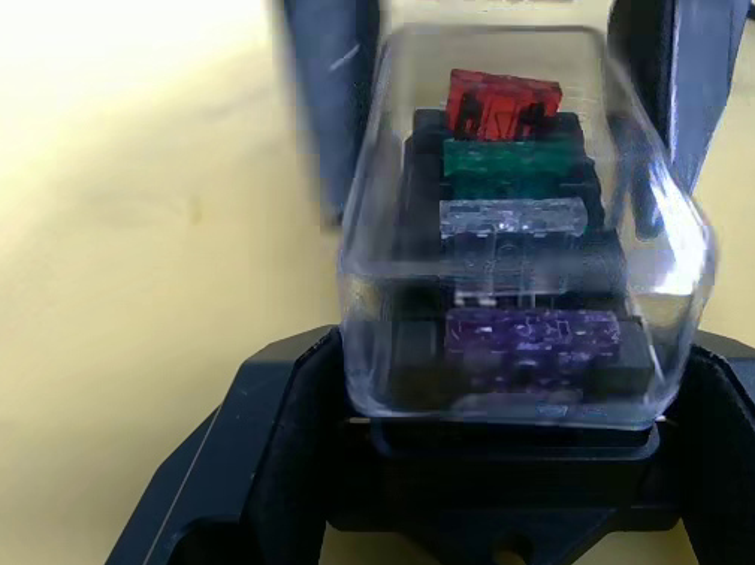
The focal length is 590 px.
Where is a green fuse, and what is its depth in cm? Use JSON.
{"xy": [488, 171], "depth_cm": 8.7}
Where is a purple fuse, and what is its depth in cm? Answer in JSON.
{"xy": [515, 350], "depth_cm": 6.9}
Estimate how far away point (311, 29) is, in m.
0.090
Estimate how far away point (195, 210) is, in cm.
14.5
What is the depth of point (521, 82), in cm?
9.0
